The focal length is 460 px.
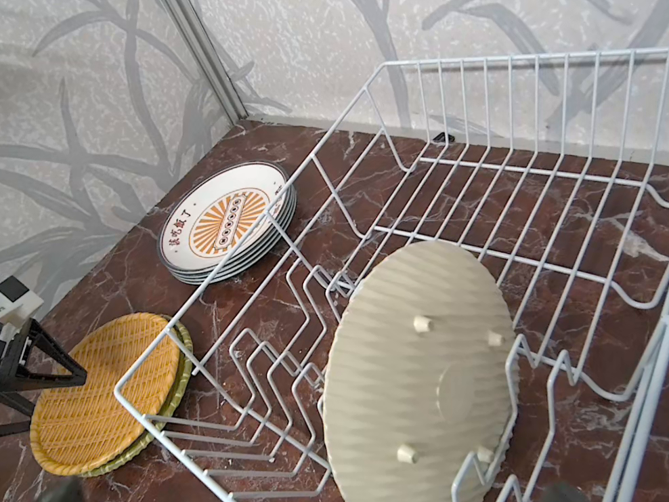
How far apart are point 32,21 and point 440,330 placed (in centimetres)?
72.3

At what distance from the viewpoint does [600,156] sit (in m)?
0.507

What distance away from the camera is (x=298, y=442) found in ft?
1.305

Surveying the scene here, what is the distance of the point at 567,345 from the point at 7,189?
769 millimetres

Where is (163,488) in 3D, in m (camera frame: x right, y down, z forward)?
(-0.164, 0.210, 0.430)

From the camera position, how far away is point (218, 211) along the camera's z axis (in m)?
0.649

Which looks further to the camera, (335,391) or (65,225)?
(65,225)

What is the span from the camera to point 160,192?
33.82 inches

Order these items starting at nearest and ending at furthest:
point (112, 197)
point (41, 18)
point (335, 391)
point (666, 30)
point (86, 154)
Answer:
point (335, 391) < point (666, 30) < point (41, 18) < point (86, 154) < point (112, 197)

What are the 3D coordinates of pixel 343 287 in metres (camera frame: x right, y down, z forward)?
(0.008, 0.037, 0.508)

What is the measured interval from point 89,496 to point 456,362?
1.298ft

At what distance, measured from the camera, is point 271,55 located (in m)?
0.761

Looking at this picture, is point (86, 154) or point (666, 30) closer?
point (666, 30)

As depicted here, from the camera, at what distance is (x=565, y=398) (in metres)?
0.362

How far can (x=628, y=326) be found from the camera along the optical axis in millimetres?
381

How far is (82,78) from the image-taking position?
711 millimetres

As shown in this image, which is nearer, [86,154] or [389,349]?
[389,349]

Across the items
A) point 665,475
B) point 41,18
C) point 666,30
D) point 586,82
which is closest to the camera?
point 665,475

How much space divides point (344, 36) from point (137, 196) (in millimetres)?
465

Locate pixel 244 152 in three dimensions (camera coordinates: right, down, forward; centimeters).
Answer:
(-15.9, -16.0, 78.4)

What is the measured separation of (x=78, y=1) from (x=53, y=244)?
36.5cm

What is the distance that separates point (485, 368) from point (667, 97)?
341mm

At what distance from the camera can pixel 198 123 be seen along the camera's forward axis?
0.883 m
